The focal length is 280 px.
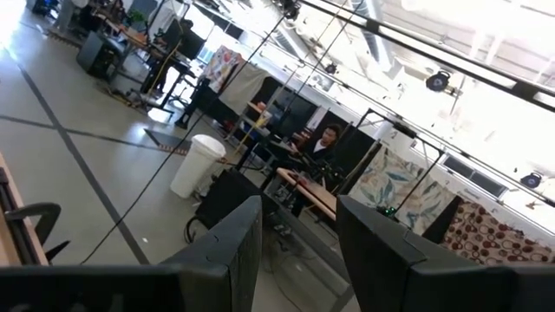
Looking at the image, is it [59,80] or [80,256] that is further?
[59,80]

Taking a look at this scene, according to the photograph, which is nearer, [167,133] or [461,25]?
[461,25]

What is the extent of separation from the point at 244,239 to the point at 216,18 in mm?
5679

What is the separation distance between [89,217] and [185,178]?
1.018 metres

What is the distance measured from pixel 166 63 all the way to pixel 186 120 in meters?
0.997

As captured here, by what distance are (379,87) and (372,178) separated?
57.94 inches

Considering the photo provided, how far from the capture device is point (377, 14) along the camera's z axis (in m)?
3.160

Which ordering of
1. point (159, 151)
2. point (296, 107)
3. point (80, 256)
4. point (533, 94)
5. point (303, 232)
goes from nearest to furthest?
1. point (80, 256)
2. point (533, 94)
3. point (303, 232)
4. point (296, 107)
5. point (159, 151)

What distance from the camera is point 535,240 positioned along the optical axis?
138.37 inches

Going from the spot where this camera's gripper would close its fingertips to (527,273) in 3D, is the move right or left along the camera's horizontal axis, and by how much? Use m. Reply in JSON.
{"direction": "right", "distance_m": 0.022}

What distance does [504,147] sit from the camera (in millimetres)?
3901

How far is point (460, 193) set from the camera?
3.842m

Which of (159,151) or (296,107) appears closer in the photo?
(296,107)

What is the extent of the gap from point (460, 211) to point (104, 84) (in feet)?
18.220

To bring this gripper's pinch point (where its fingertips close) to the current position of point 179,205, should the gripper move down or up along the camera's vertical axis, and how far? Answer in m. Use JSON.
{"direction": "down", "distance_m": 0.444}

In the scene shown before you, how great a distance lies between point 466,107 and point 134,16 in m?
5.098

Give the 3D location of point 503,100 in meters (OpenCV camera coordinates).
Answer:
(2.648, -0.663, 3.220)

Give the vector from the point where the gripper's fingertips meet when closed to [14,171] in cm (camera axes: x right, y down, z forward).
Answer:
(-172.6, 7.2, 173.0)

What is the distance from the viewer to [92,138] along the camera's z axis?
280.0cm

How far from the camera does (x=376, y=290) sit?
0.074 m

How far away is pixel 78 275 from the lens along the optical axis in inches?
1.37

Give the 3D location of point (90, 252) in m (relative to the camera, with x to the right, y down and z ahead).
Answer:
(-1.092, 0.566, 1.658)

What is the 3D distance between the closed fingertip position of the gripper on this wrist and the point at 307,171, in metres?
2.903

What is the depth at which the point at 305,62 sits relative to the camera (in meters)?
4.848

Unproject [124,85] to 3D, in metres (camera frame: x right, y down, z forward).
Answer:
(-2.401, -1.155, 4.480)

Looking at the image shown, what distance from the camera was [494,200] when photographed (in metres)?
3.723

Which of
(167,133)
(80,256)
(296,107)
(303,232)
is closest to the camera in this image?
(80,256)
